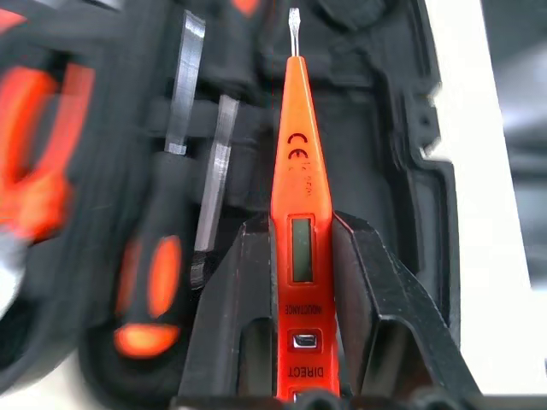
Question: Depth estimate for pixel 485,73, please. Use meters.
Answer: 0.194 m from the camera.

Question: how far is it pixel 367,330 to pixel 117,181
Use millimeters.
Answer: It's about 125 mm.

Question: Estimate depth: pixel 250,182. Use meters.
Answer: Roughly 0.154 m from the viewpoint.

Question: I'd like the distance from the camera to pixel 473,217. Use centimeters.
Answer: Pixel 473,217 sits about 16.4 cm away.

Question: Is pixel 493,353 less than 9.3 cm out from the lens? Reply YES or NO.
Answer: NO

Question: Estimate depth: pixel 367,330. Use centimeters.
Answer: Somewhere near 6.0 cm.

